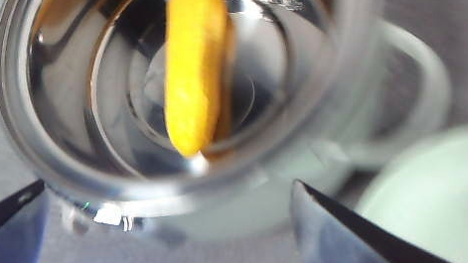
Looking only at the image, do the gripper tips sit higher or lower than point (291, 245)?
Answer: Higher.
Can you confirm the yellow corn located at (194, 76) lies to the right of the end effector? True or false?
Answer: True.
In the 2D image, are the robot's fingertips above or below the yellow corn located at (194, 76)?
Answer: Below.
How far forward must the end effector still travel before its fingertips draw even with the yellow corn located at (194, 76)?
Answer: 6 in.
